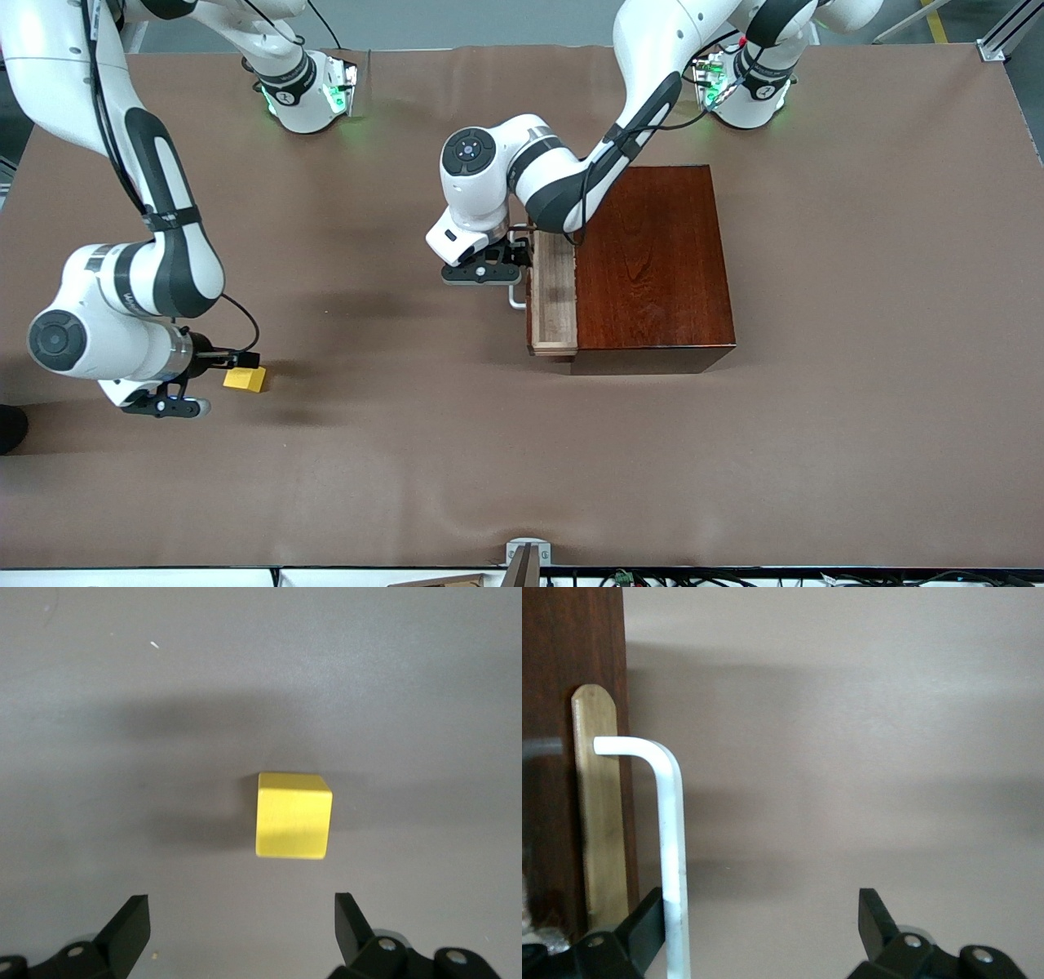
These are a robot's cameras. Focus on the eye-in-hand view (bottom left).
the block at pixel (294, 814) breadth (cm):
5
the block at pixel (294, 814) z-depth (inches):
8
